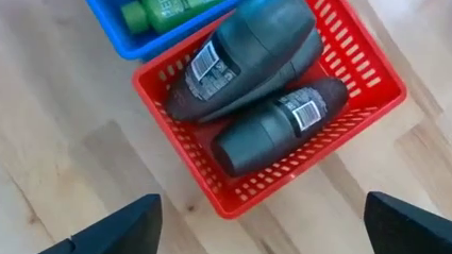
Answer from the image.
(1) Would moving the gripper 20cm in its pointing direction leave it still before the blue basket located at (118,37)?
Solution: no
(2) Give me the in-plane correction for aiming the gripper at the blue basket located at (118,37). Give it in centimetres. Round it. Just the number. Use signs: + is left and up.
Solution: +9, +5
